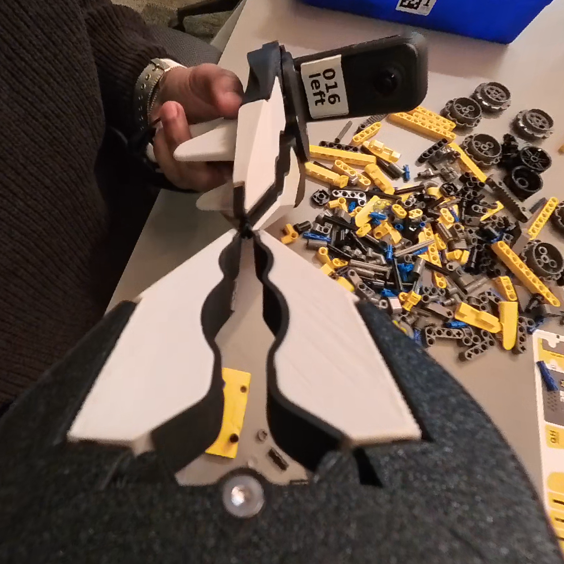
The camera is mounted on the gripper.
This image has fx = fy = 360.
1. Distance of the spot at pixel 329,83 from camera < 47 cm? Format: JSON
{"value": true}
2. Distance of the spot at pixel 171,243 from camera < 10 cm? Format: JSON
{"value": false}
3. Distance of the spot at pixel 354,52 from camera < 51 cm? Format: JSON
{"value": true}
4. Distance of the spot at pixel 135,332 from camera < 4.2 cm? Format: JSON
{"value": false}
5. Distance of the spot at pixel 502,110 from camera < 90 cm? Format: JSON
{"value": true}
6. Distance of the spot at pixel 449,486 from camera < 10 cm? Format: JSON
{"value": true}
